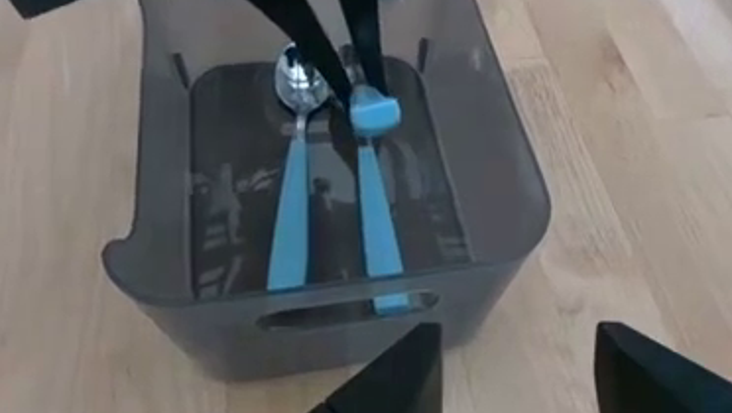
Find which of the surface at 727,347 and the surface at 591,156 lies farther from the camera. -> the surface at 591,156
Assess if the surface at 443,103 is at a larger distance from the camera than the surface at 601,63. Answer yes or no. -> no
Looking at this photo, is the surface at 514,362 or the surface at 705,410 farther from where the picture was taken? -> the surface at 514,362
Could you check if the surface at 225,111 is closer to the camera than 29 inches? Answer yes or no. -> yes
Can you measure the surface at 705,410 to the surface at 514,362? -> 7.8 inches
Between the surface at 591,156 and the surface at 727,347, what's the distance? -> 4.6 inches
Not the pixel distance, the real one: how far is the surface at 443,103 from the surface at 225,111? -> 4.3 inches
